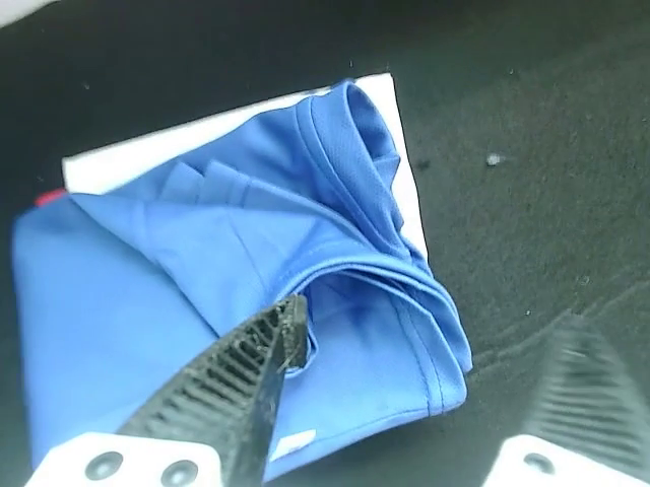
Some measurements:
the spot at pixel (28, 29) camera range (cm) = 29.7
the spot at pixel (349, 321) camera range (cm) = 20.4
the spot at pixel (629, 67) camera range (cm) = 27.7
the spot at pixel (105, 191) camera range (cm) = 27.1
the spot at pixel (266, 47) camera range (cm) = 28.8
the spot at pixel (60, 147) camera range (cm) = 28.0
